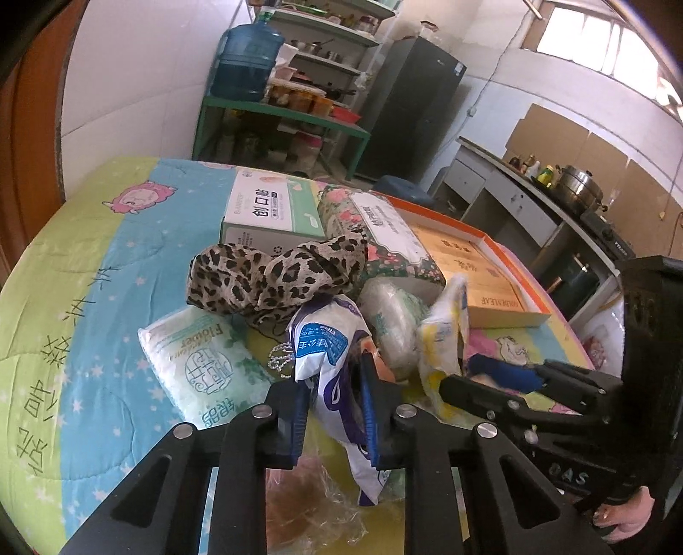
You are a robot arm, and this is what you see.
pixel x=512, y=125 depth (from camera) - 137.6 cm
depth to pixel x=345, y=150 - 235.1 cm
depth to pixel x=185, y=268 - 18.7 cm
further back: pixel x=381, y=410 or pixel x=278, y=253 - pixel x=278, y=253
